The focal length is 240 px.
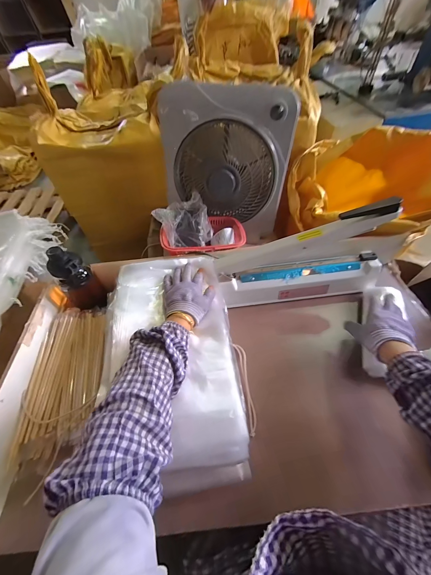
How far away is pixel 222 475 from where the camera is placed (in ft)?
1.295

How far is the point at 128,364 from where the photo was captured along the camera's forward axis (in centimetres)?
35.8

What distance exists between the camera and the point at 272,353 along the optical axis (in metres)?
0.553

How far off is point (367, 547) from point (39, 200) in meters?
2.318

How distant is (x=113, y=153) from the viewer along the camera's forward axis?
29.05 inches

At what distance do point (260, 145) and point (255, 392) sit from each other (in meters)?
0.588

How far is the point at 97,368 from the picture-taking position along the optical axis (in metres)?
0.498

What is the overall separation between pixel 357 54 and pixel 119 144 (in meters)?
1.454

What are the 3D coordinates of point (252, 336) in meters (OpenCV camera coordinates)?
(0.090, 0.118, 0.577)

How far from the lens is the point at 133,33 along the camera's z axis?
1.995 m

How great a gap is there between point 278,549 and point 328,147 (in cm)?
86.9

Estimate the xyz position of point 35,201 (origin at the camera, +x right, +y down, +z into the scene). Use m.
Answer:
(-1.334, -0.636, 1.765)

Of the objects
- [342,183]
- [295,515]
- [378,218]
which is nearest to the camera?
[295,515]

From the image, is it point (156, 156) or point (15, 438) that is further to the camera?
point (156, 156)

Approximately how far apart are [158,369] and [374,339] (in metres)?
0.369

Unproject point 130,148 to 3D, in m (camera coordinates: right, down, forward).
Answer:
(-0.261, -0.428, 0.731)

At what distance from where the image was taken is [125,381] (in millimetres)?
326

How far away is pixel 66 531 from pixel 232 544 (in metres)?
0.324

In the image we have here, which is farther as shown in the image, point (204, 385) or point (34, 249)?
point (34, 249)

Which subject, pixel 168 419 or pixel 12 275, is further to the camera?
pixel 12 275

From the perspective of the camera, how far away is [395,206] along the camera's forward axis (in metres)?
0.461

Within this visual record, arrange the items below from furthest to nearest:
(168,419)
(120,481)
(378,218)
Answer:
(378,218) → (168,419) → (120,481)

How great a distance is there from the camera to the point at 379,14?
3.667 ft
